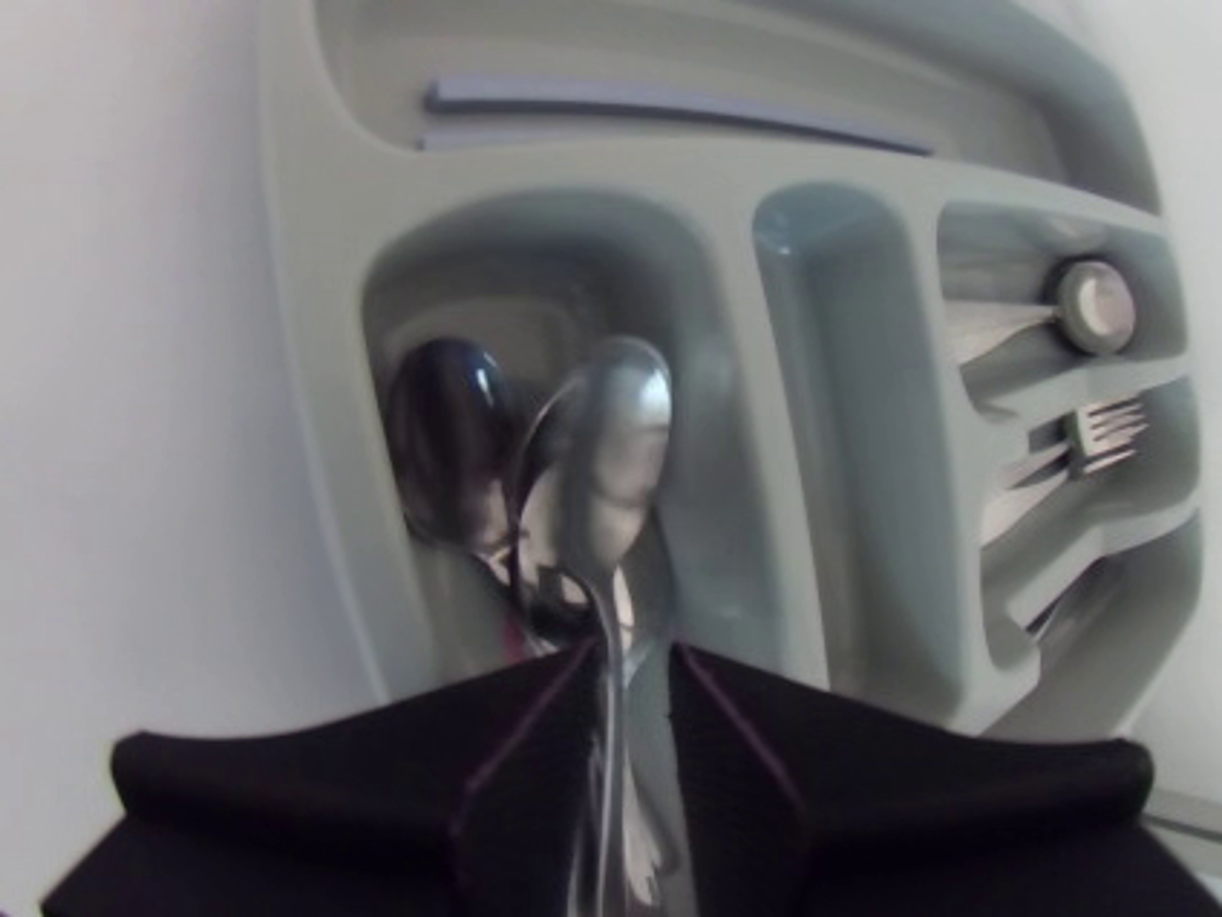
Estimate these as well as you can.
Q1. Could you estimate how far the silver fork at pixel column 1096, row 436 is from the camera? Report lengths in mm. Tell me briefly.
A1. Looks like 241 mm.

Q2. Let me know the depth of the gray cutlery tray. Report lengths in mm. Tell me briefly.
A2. Roughly 151 mm.

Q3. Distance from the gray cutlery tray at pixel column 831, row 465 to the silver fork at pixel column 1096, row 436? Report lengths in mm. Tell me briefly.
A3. Around 182 mm.

